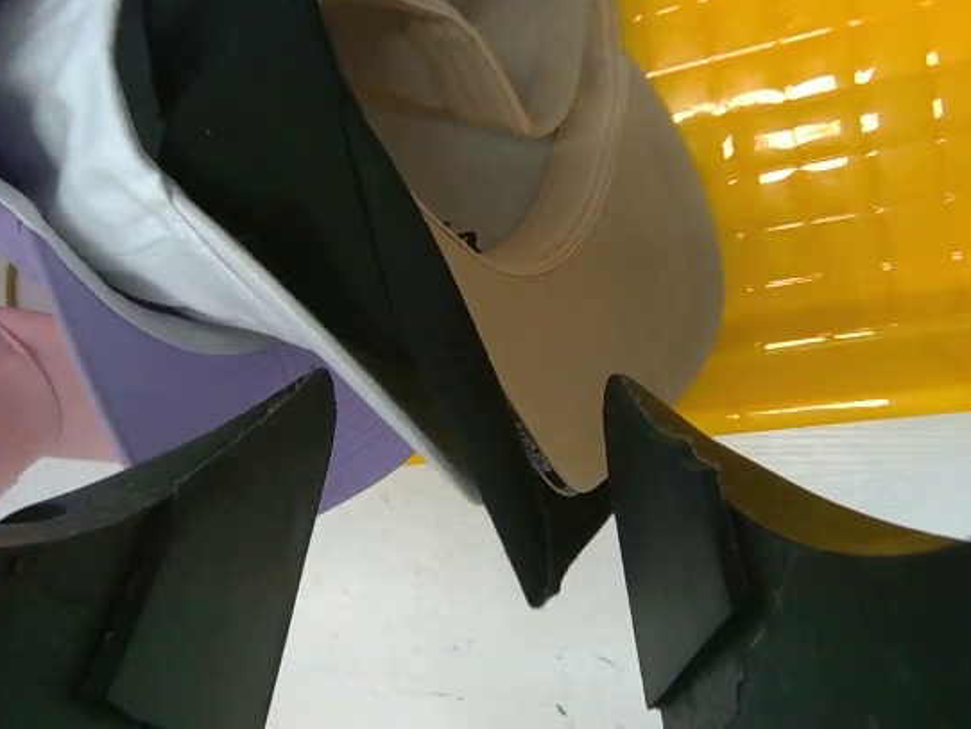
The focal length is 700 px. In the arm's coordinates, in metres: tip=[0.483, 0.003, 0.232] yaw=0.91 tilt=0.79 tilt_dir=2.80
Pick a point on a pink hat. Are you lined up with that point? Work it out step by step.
Pink hat: pixel (8, 405)
Spot straight below the gripper: (483, 376)
Error right in the image ≈ -0.240 m
Error up in the image ≈ -0.050 m
Image right, in the arm's axes = (cos(yaw), sin(yaw)) = (cos(0.91), sin(0.91)) = (0.614, 0.790)
Image up, in the arm's axes = (-sin(yaw), cos(yaw)) = (-0.790, 0.614)
Move = error right × image right + error up × image up = -0.240 × (0.614, 0.790) + (-0.050) × (-0.790, 0.614) = (-0.108, -0.220) m
Target = tip + move = (0.483, 0.003) + (-0.108, -0.220) = (0.375, -0.217) m
Length of the move = √((-0.108)² + (-0.220)²) = 0.245 m
Lined up (within 0.02 m)? 0.245 ≥ 0.02, so no
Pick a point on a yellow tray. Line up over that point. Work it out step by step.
Yellow tray: pixel (848, 34)
Spot straight below the gripper: (483, 376)
Error right in the image ≈ 0.097 m
Error up in the image ≈ 0.110 m
Image right, in the arm's axes = (cos(yaw), sin(yaw)) = (cos(0.91), sin(0.91)) = (0.614, 0.790)
Image up, in the arm's axes = (-sin(yaw), cos(yaw)) = (-0.790, 0.614)
Move = error right × image right + error up × image up = 0.097 × (0.614, 0.790) + 0.110 × (-0.790, 0.614) = (-0.027, 0.144) m
Target = tip + move = (0.483, 0.003) + (-0.027, 0.144) = (0.456, 0.147) m
Length of the move = √((-0.027)² + 0.144²) = 0.147 m
Lined up before moving (within 0.02 m)? 0.147 ≥ 0.02, so no
